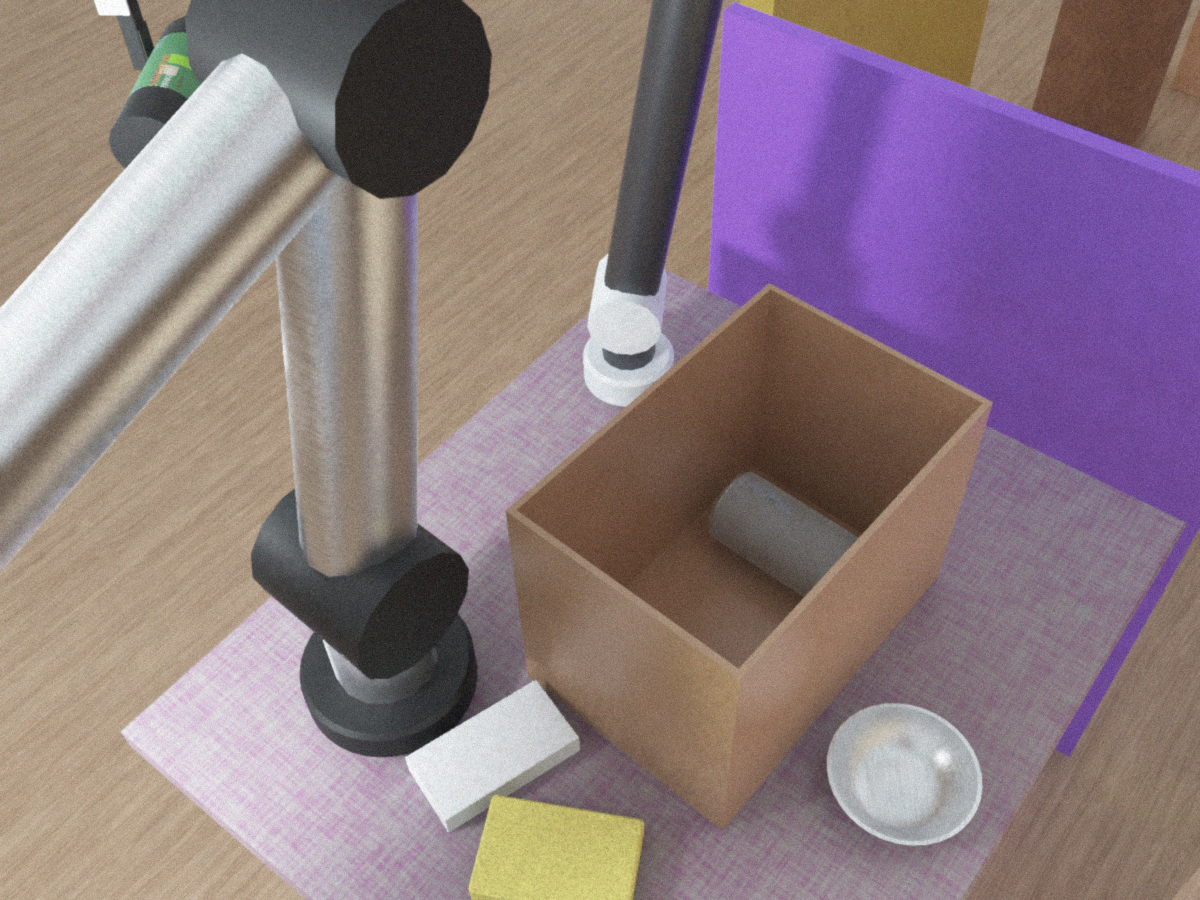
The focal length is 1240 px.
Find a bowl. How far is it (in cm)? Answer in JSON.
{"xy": [904, 774], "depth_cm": 94.2}
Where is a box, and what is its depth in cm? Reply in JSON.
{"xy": [492, 754], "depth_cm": 94.0}
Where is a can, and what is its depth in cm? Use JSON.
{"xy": [777, 532], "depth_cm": 101.9}
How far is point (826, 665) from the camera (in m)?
0.911
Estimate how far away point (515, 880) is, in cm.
87.3
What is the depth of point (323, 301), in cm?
69.1
